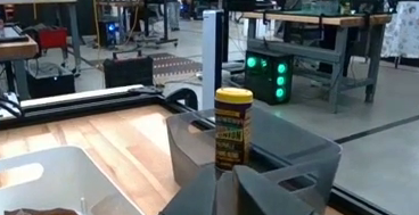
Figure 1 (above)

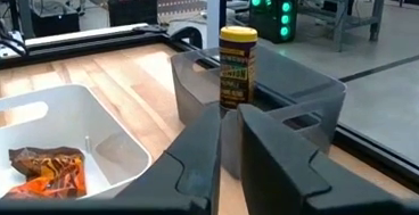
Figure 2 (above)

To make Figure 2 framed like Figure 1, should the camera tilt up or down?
Up

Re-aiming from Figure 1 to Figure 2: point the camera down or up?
Down

